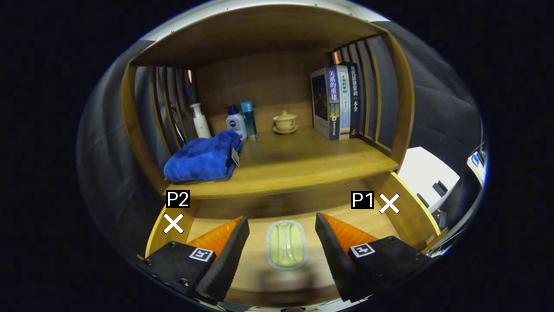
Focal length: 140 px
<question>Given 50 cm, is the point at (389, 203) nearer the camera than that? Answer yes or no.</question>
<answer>yes</answer>
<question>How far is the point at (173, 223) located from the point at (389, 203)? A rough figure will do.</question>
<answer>roughly 51 cm</answer>
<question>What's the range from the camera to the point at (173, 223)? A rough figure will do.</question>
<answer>roughly 22 cm</answer>
